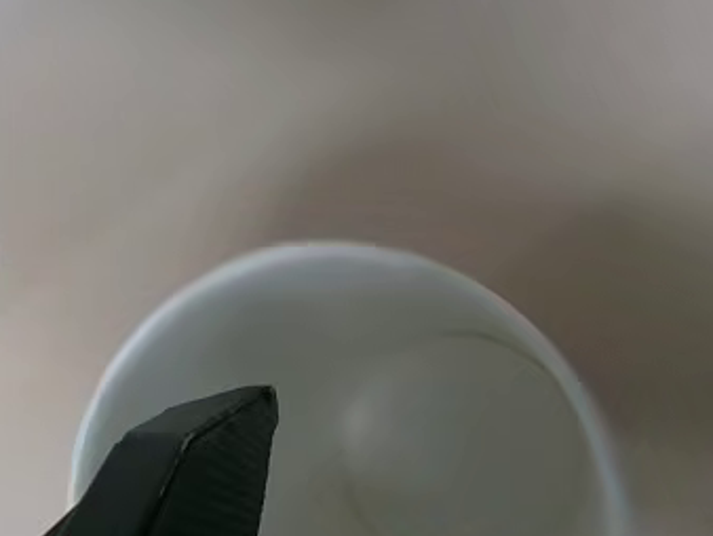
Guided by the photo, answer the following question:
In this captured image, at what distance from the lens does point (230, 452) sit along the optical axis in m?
0.086

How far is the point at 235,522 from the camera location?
0.282ft

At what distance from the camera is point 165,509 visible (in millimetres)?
68

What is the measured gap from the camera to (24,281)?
0.237 m

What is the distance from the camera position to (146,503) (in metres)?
0.068

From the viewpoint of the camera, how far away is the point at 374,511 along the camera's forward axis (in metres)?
0.180
